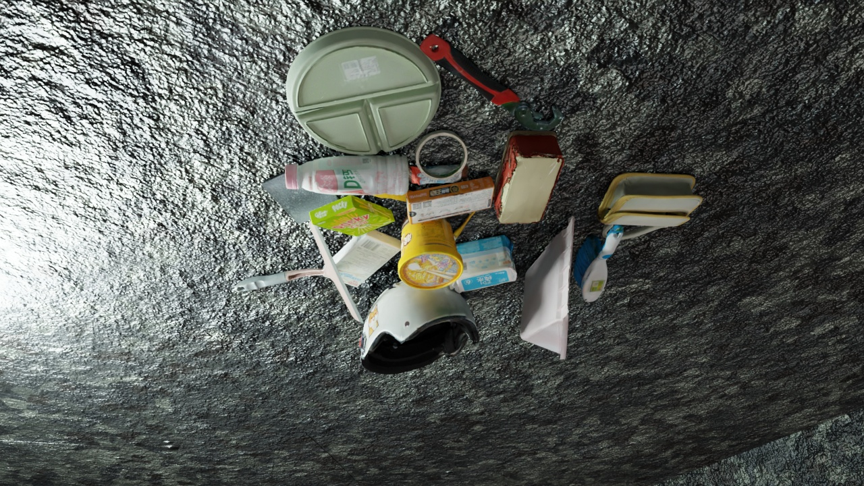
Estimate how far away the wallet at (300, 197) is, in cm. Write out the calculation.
Opposite edges: (262, 184), (338, 198)
Real size ≈ 13.4 cm
Apparent size = √((338 − 262)² + (198 − 184)²) = 77 px
Focal length ≈ 620 px
Distance = focal length × real size ÷ apparent size = 620 × 13.4 ÷ 77 = 107.9 cm
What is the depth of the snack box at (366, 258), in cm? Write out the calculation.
Opposite edges: (345, 283), (398, 239)
Real size ≈ 13.8 cm
Apparent size = √((398 − 345)² + (283 − 239)²) = 69 px
Distance = focal length × real size ÷ apparent size = 620 × 13.8 ÷ 69 = 124.0 cm
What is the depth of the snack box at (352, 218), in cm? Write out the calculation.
Opposite edges: (309, 212), (394, 220)
Real size ≈ 14.9 cm
Apparent size = √((394 − 309)² + (220 − 212)²) = 85 px
Distance = focal length × real size ÷ apparent size = 620 × 14.9 ÷ 85 = 108.7 cm
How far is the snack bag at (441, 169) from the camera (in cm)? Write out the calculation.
Opposite edges: (410, 175), (467, 174)
Real size ≈ 9.8 cm
Apparent size = √((467 − 410)² + (175 − 174)²) = 57 px
Distance = focal length × real size ÷ apparent size = 620 × 9.8 ÷ 57 = 106.6 cm
